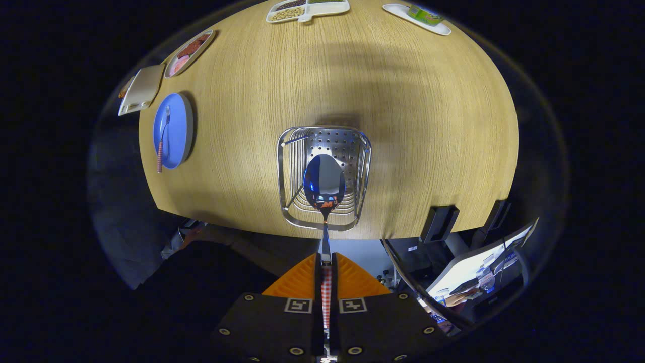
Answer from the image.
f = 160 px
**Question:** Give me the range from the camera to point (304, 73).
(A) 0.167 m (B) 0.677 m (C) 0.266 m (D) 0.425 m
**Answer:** A

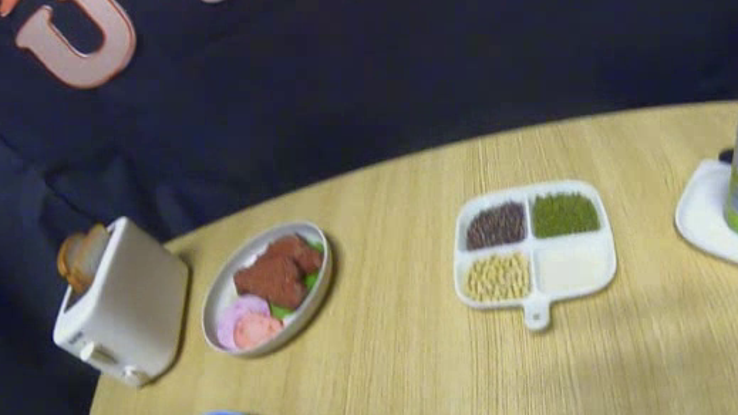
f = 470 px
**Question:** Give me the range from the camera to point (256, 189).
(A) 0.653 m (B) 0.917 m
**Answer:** B

